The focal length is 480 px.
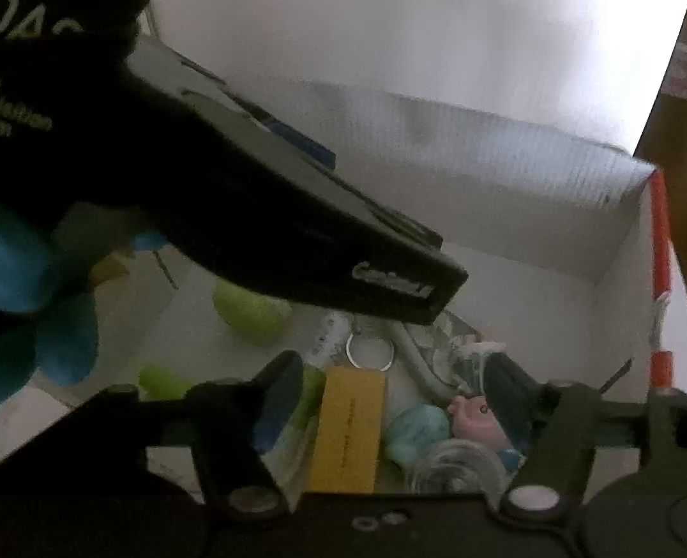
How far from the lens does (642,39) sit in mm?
765

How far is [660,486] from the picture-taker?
0.056 metres

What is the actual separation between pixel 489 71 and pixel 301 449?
0.967 metres

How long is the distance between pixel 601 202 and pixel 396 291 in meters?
0.190

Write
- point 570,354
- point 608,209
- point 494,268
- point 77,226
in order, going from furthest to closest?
point 494,268 > point 570,354 > point 608,209 > point 77,226

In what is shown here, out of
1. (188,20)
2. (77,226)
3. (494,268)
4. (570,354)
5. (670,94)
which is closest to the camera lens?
(77,226)

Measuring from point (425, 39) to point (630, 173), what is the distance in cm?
85.5

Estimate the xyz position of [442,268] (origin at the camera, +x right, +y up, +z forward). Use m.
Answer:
(0.022, 0.002, 0.106)

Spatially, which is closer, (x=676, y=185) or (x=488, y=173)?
(x=488, y=173)

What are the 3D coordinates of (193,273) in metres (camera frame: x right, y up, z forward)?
(-0.099, 0.003, 0.306)

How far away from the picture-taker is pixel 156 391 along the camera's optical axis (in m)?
0.240

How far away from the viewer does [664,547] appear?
44 mm

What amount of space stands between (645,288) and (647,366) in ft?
0.147

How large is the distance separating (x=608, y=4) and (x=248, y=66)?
844 mm

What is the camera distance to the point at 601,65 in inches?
33.52

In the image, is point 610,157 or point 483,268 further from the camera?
point 483,268

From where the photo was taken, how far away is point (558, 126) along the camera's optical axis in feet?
3.328

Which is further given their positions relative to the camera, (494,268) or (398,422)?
(494,268)

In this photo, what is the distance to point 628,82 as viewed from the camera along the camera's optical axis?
859mm

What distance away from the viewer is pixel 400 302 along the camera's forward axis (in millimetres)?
106

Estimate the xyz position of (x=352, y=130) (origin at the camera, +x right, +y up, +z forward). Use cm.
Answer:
(0.4, 8.6, 26.9)

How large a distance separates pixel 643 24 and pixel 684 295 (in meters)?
0.806

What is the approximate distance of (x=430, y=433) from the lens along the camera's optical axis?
0.697 feet
